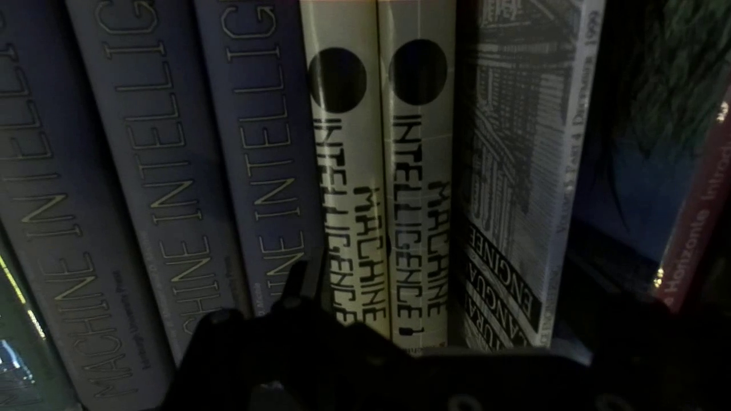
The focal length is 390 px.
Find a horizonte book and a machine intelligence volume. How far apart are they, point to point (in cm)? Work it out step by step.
Horizonte book: at (694, 246), depth: about 13.7 cm
Machine intelligence volume: at (420, 149), depth: about 15.8 cm
Offset in the image plane: about 10.0 cm
Depth offset = 15.8 - 13.7 = 2.1 cm
Distance = sqrt(offset in the image plane^2 + depth offset^2) = sqrt(10.0^2 + 2.1^2) = 10.2 cm
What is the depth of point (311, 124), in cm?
15.2
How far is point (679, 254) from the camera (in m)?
0.138
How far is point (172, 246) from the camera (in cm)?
16.2
